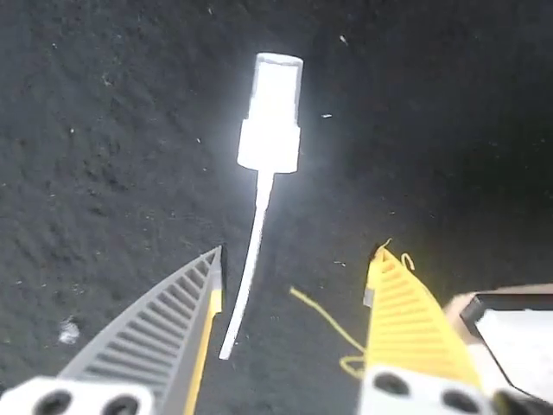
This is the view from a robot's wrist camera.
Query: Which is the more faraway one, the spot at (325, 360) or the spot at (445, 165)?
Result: the spot at (325, 360)
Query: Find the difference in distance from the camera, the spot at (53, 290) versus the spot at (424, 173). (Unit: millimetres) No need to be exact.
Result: 46 millimeters
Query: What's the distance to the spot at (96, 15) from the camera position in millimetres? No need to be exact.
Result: 164 millimeters
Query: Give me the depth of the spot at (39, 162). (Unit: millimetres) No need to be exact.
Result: 189 millimeters
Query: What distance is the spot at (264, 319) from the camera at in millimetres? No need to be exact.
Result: 198 millimeters
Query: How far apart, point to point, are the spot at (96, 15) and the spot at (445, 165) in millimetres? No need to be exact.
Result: 157 millimeters
